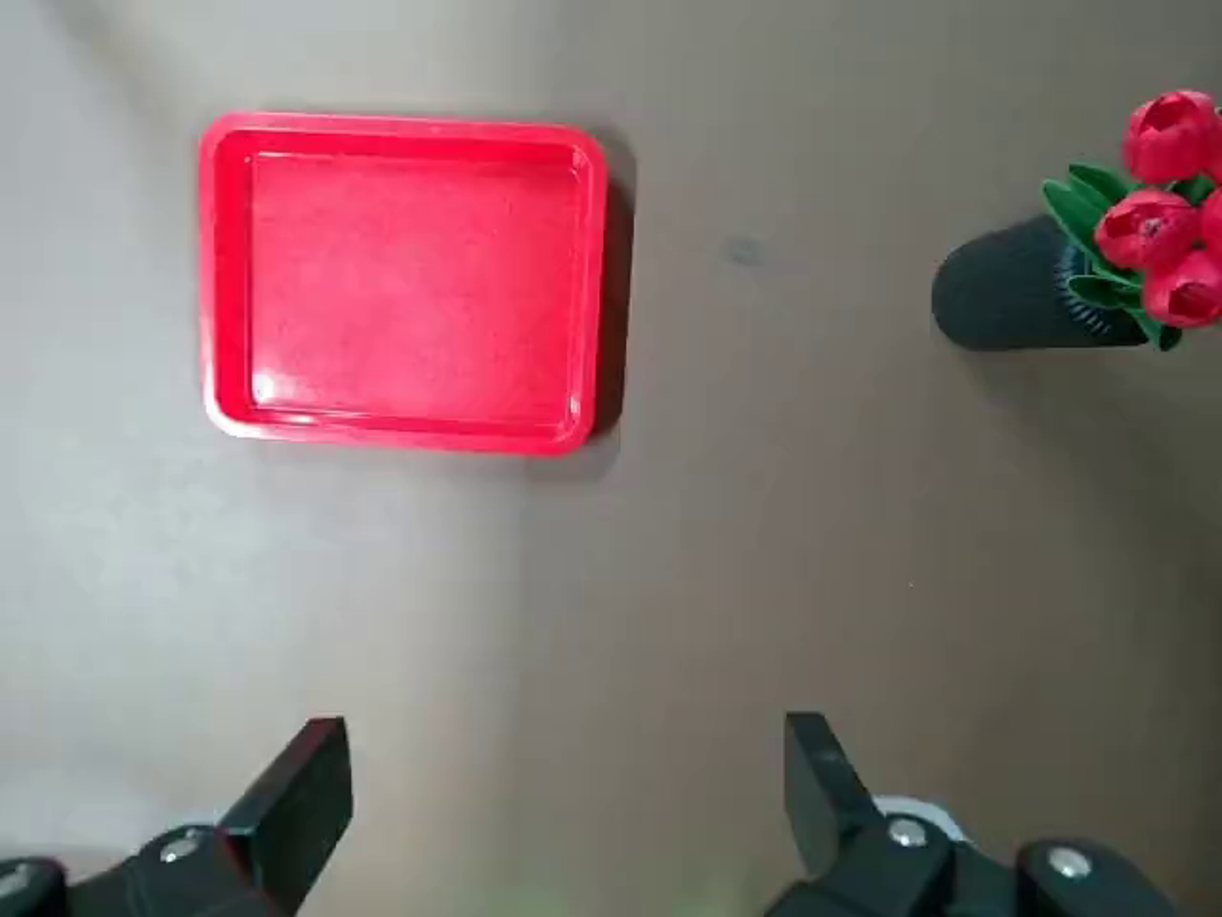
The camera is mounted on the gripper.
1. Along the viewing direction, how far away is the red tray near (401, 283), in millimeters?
631 millimeters
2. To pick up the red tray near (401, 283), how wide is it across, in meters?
0.354 meters
